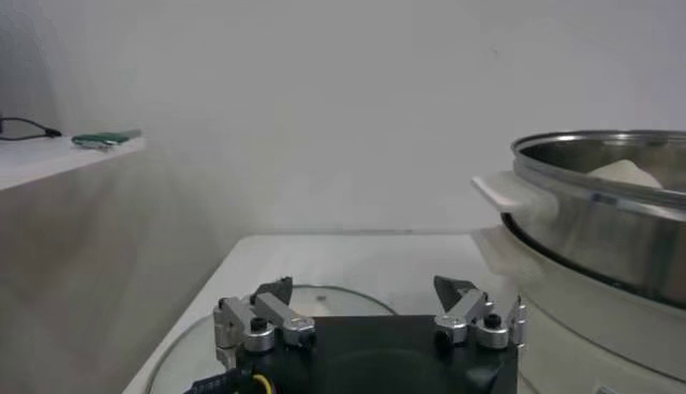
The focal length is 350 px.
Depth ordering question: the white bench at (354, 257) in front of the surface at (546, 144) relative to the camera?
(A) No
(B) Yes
A
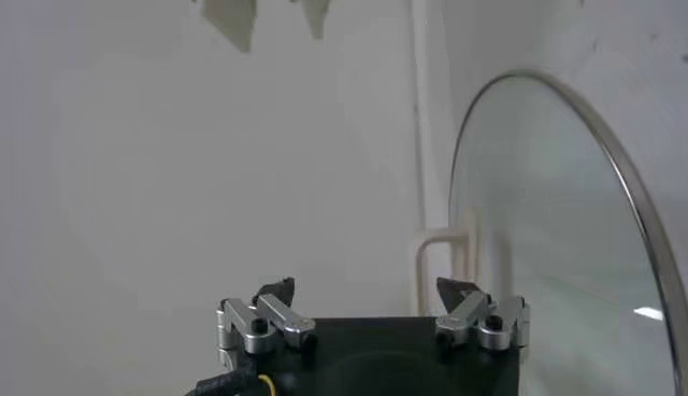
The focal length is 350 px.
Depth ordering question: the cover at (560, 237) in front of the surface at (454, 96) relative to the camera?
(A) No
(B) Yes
B
